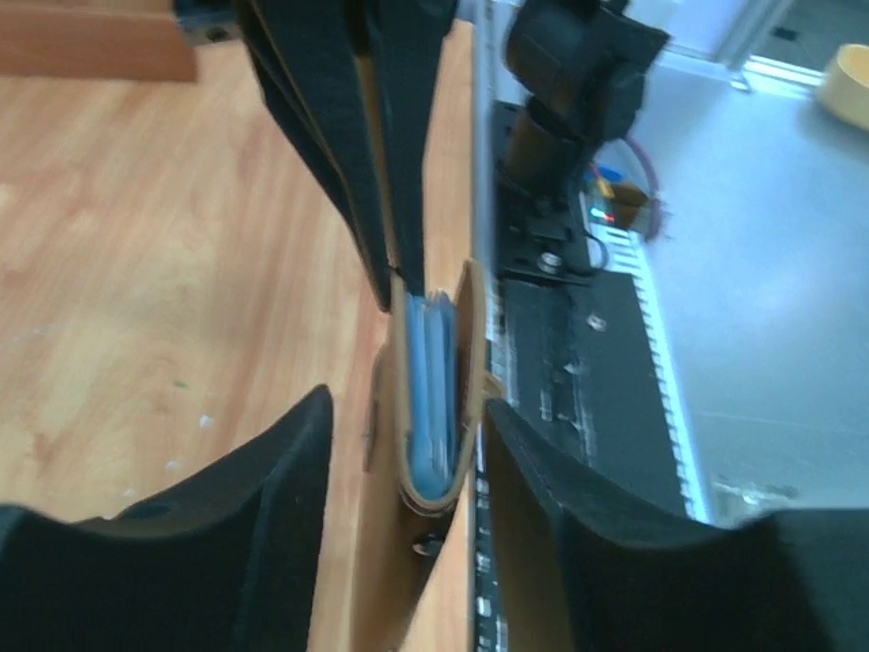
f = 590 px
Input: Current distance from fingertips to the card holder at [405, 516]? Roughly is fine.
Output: 4 cm
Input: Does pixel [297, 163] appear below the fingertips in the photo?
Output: no
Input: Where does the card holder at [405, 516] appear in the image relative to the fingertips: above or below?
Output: below
